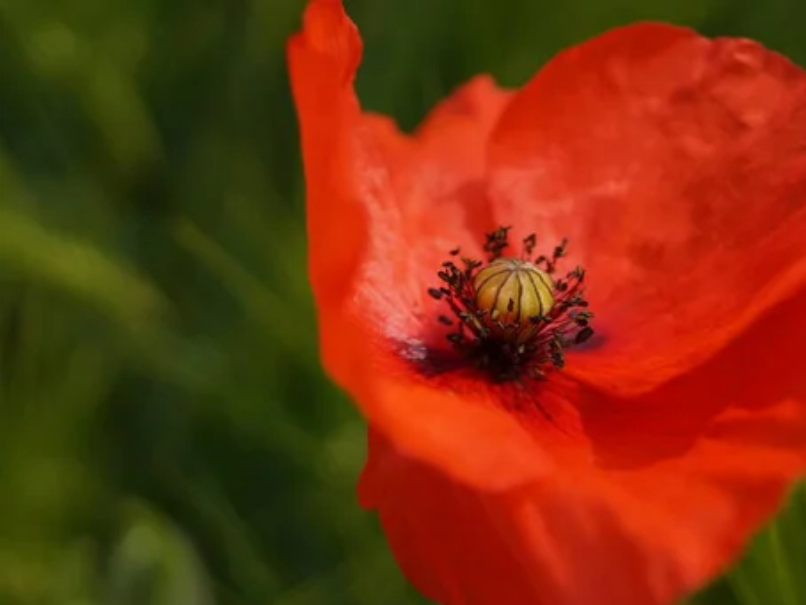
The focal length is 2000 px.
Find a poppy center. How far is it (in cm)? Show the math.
Location: (513, 307)
Opposite edges: (437, 275), (586, 339)
Size in pixels = √((586 - 437)² + (339 - 275)²) = 162 px
Actual size ≈ 1.6 cm
Distance from the camera = focal length · actual size / size in pixels = 2000 · 1.6 / 162 = 19.8 cm
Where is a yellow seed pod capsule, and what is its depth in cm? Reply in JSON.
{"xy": [513, 293], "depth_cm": 19.1}
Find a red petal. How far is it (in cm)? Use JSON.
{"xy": [693, 187], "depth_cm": 19.8}
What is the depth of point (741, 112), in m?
0.20
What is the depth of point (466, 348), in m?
0.20
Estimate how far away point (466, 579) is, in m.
0.17
